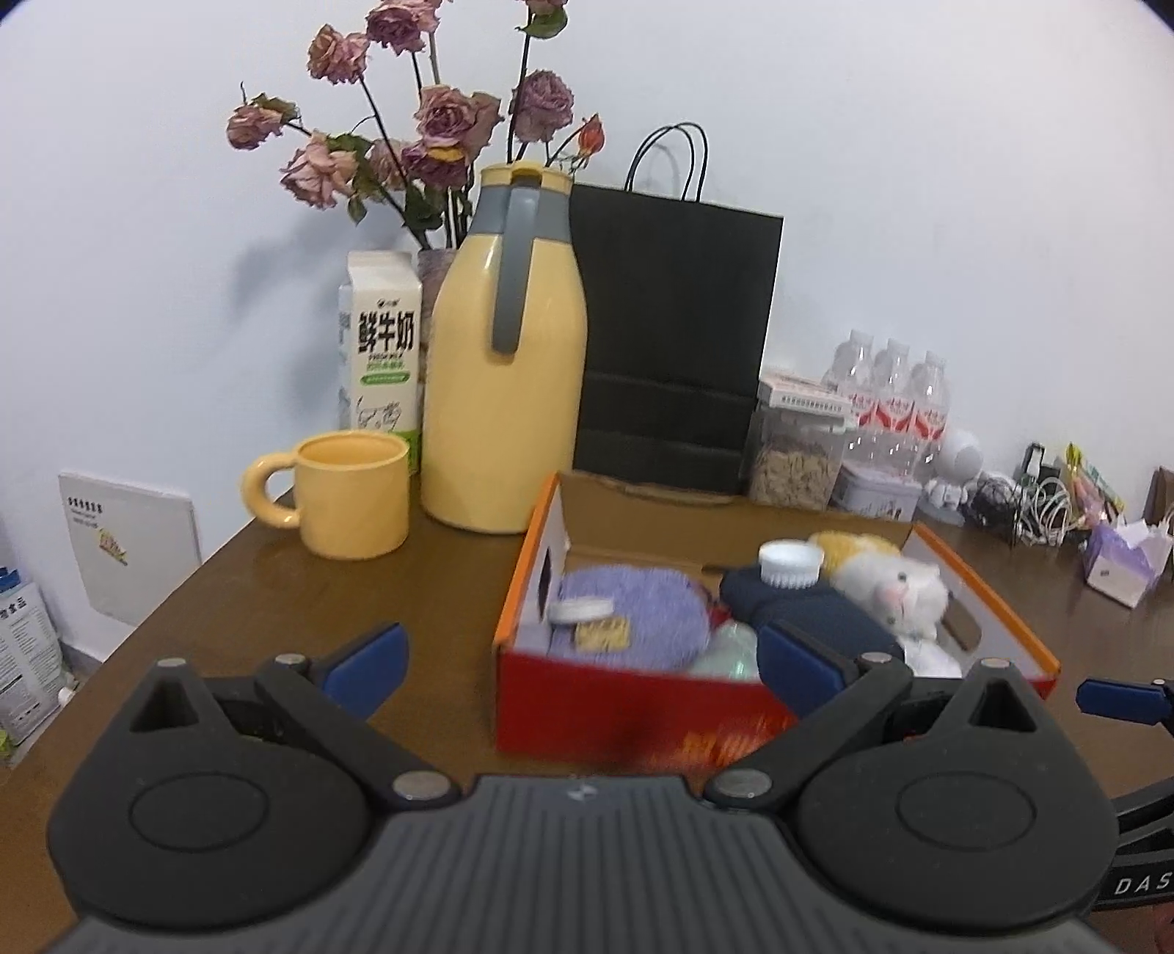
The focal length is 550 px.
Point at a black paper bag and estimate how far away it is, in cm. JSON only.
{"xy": [676, 338], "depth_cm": 55.6}
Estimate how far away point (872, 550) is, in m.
0.339
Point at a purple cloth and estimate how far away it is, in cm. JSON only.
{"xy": [639, 610], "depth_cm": 34.3}
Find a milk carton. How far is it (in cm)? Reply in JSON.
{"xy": [382, 353], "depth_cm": 50.4}
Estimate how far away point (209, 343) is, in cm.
66.3
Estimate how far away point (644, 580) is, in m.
0.377
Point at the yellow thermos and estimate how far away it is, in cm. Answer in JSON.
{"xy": [507, 368], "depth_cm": 41.9}
